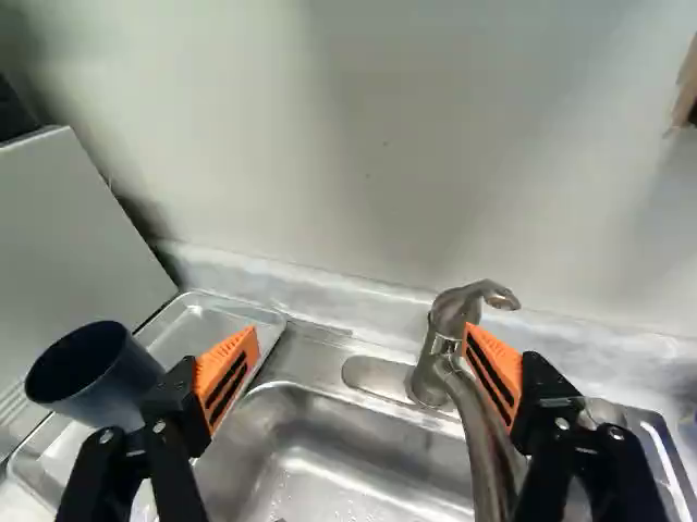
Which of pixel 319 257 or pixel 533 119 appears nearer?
pixel 533 119

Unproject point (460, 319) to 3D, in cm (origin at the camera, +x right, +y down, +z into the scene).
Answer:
(9.8, 4.6, 24.9)

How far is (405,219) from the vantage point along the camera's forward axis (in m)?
0.331

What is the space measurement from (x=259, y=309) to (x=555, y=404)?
0.441 metres

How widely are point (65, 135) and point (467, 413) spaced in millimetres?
517

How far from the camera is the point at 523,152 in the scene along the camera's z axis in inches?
9.73

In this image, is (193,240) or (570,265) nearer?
(570,265)

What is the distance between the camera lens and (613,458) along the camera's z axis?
0.089 m

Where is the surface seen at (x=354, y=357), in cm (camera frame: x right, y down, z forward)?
(-0.5, 13.6, 41.4)

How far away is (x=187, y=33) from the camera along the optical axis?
264 millimetres

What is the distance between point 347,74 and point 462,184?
0.522 ft

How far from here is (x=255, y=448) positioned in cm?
42.8

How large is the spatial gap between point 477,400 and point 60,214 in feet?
1.630

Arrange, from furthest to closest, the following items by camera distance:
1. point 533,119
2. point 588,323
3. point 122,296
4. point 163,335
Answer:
point 163,335
point 122,296
point 588,323
point 533,119

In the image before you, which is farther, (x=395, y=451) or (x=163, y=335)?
(x=163, y=335)

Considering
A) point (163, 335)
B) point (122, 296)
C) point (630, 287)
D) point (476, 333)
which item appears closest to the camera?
point (476, 333)

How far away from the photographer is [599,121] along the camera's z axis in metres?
0.215

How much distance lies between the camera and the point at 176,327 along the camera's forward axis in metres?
0.478

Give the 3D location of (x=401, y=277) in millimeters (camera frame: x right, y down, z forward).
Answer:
(67, 10, 398)

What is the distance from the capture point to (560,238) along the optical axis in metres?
0.289

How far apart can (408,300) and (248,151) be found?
300 millimetres

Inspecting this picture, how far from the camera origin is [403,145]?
0.275m

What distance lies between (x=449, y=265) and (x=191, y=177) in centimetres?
40.2
